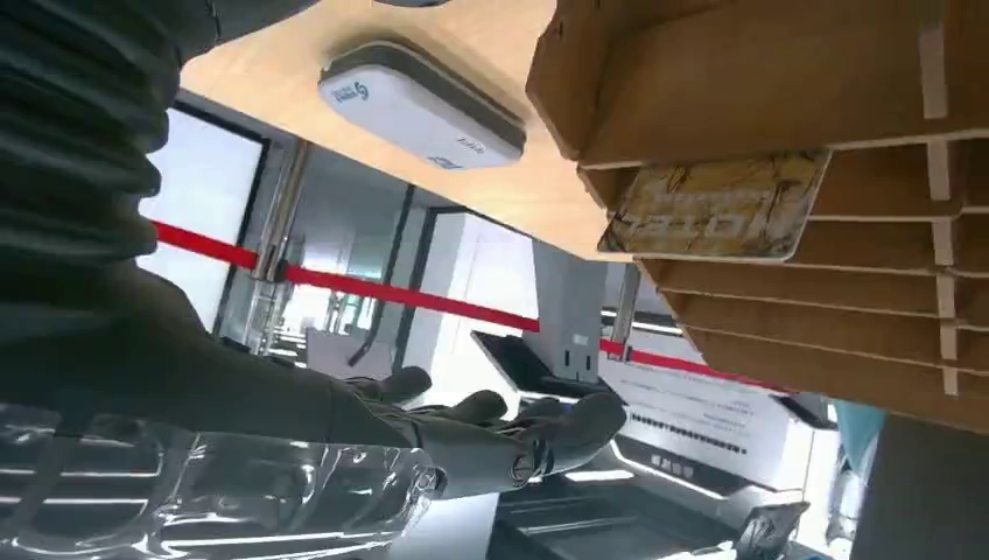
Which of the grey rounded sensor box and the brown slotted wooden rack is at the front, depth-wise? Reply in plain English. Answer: The brown slotted wooden rack, by the look of it.
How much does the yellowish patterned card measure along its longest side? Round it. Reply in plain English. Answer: My estimate is 5 cm.
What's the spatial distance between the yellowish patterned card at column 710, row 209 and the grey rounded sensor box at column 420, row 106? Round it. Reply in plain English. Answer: I get 22 cm.
